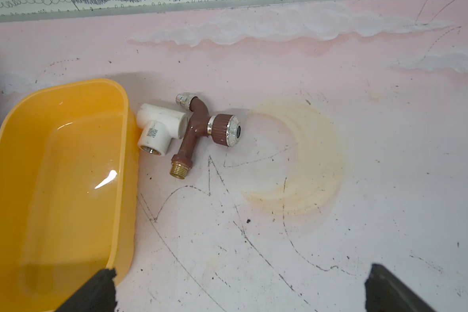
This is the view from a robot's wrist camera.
Prompt: how far r the fingers from the brown tap
(in cm) Roughly is fine.
Response: 24

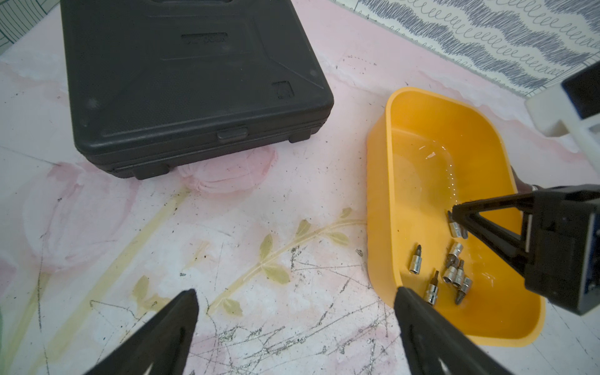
Prompt: how far r the fingers from the black tool case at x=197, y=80
(in cm) Roughly is fine.
Response: 19

